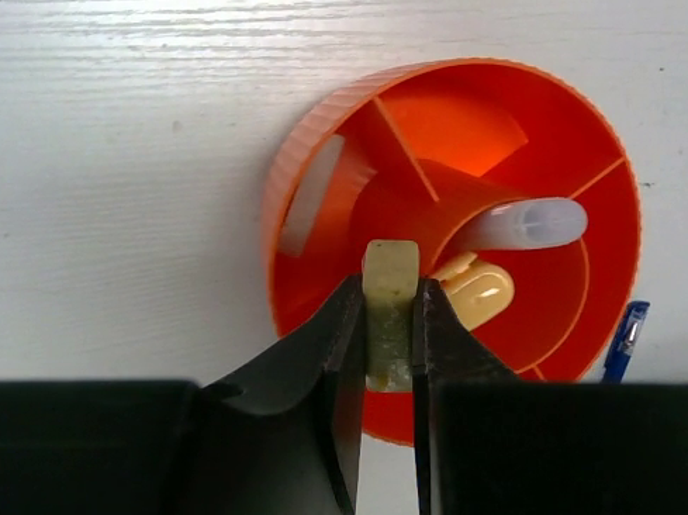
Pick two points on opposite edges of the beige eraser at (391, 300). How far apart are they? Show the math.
Actual span ~ 3.8 cm
Opposite edges: (391, 241), (391, 391)
Span in pixels = 391 - 241 = 150 px
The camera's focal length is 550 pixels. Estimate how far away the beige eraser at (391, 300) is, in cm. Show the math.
Depth = focal length * actual span / span in pixels = 550 * 3.8 / 150 = 13.9 cm
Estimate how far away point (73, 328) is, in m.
0.249
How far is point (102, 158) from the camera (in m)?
0.237
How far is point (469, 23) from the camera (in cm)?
27.8
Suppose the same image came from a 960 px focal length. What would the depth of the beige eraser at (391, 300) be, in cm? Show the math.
Depth = focal length * actual span / span in pixels = 960 * 3.8 / 150 = 24.3 cm
